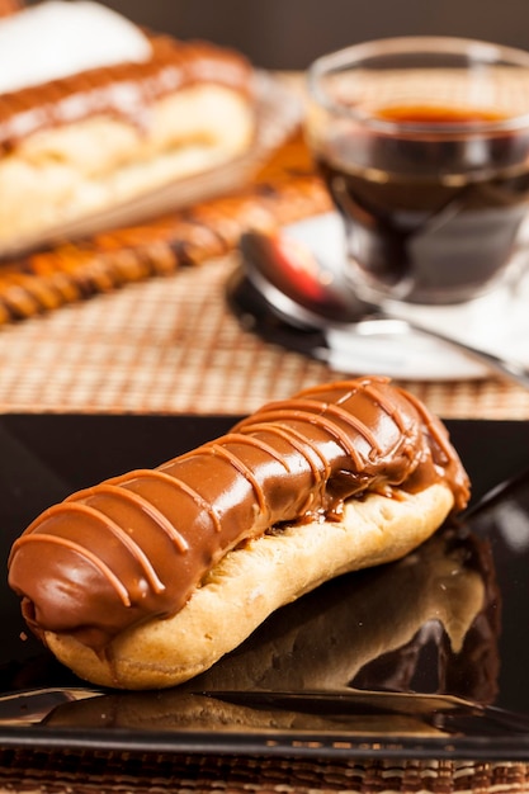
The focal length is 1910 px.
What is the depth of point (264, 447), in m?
0.471
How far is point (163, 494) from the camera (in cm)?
45.2
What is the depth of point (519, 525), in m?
0.505
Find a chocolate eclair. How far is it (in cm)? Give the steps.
Location: (234, 533)
Edge pixels: (28, 624), (447, 434)
Apparent size = sqrt((447 - 28)**2 + (624 - 434)**2) = 460 px
Actual size ~ 11.0 cm
Distance = focal length * actual size / apparent size = 1910 * 11.0 / 460 = 45.7 cm
